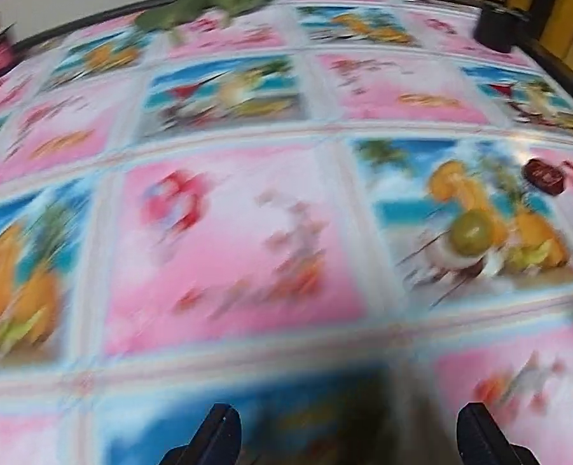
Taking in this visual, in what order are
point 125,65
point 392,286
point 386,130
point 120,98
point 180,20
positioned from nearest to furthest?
point 392,286, point 386,130, point 120,98, point 125,65, point 180,20

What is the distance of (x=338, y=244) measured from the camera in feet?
0.649

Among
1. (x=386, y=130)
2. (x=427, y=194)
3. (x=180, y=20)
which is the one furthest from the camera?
(x=180, y=20)

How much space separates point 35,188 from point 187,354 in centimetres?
18.2

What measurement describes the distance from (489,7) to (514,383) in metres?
0.445

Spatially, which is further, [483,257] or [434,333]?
[483,257]

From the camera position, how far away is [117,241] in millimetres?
203

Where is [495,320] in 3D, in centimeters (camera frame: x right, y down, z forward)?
(10.1, 4.1, 16.8)

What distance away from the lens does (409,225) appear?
20.6 centimetres

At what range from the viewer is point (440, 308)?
173 millimetres

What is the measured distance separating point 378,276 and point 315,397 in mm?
68

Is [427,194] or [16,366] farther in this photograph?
[427,194]

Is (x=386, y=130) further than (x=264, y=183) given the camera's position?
Yes

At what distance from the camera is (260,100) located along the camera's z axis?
0.289 metres

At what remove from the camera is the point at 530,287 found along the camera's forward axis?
0.180 metres

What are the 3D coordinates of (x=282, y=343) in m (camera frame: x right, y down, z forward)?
(-0.002, 0.047, 0.163)

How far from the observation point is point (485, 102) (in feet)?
1.001

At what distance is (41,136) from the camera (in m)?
0.283

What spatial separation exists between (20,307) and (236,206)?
5.37 inches

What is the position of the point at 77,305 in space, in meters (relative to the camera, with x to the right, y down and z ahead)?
(-0.108, 0.032, 0.178)

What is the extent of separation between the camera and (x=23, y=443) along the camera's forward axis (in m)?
0.132

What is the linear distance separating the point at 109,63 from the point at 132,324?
32.6cm

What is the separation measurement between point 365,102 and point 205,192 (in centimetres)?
14.6
